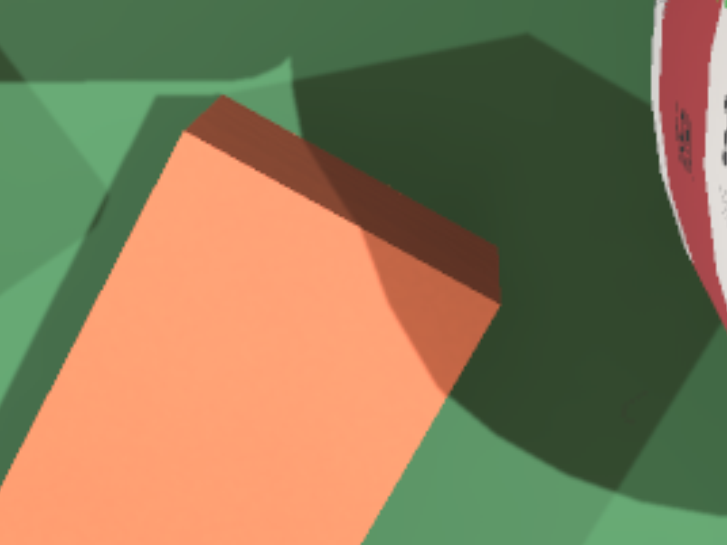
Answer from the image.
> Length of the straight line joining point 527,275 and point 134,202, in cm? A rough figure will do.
~3 cm
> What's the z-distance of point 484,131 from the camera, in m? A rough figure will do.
~0.14 m
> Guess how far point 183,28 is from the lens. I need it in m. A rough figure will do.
~0.14 m
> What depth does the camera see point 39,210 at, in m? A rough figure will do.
~0.15 m
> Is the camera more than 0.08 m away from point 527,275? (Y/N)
Y
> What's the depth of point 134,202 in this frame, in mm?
~145 mm
